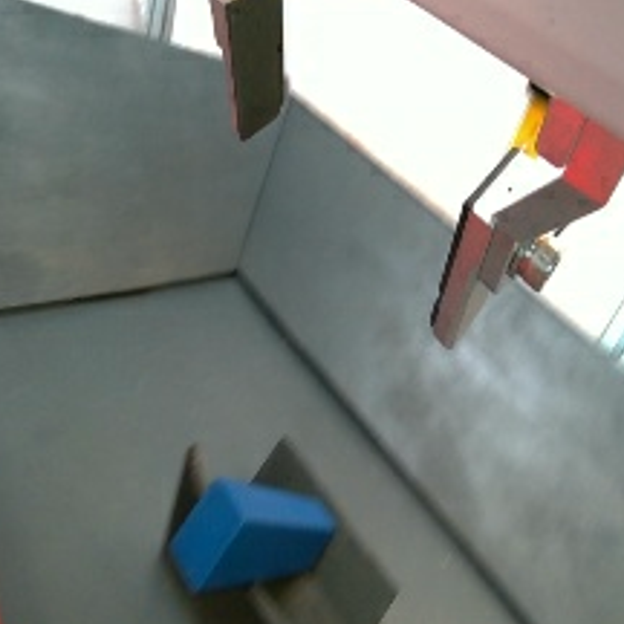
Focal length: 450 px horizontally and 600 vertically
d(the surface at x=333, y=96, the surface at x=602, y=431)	19 in
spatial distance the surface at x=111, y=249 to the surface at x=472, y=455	15 in
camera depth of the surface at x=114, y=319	17 in
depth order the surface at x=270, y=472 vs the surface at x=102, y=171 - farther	the surface at x=102, y=171
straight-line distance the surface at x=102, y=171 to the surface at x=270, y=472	11 in
